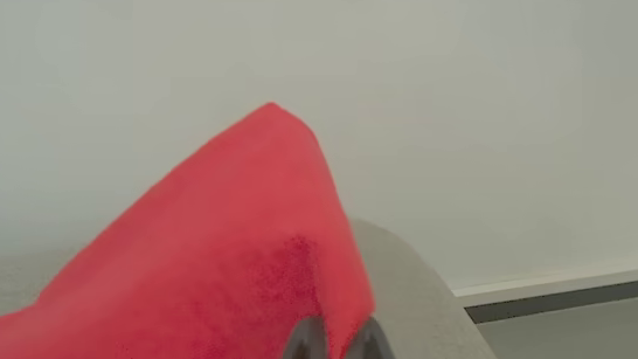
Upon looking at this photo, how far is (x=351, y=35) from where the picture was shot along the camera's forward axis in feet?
1.54

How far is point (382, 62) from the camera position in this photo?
48.5cm

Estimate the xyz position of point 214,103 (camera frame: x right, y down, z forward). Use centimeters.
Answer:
(-8.1, -5.6, 47.9)

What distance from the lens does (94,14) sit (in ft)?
1.41

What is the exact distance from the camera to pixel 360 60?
18.91 inches

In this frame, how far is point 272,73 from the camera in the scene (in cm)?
47.4

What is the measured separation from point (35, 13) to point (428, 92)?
0.29 metres

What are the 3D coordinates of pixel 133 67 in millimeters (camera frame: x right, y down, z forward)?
(-133, -77, 454)

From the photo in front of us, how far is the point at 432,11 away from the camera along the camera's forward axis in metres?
0.47

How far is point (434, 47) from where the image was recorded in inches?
19.10

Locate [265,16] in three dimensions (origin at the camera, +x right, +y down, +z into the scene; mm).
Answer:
(-37, -111, 450)

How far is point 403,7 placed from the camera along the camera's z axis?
1.515 ft

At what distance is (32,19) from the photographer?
424mm
